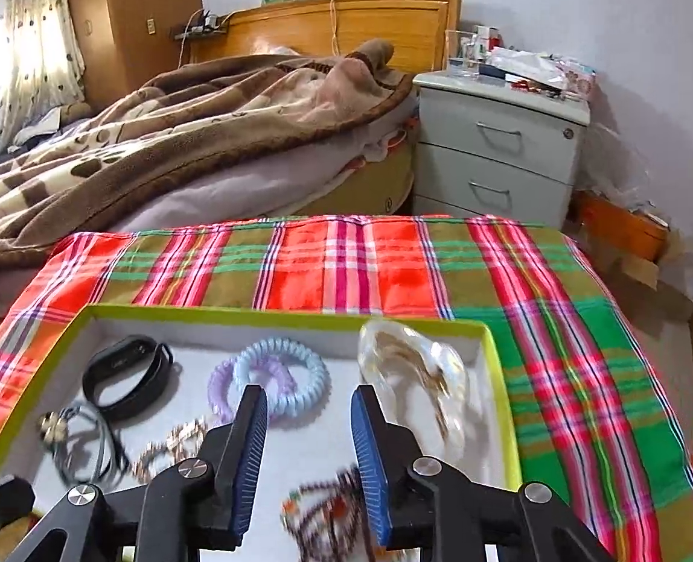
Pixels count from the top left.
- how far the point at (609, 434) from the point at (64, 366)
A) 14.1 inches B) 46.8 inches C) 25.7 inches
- A
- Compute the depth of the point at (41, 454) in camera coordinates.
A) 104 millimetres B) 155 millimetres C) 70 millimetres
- B
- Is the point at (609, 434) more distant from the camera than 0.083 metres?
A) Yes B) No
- A
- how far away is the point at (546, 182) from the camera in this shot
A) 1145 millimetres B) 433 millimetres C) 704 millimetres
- C
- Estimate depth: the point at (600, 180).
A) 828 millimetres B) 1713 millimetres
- A
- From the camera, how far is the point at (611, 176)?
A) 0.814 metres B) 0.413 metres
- A
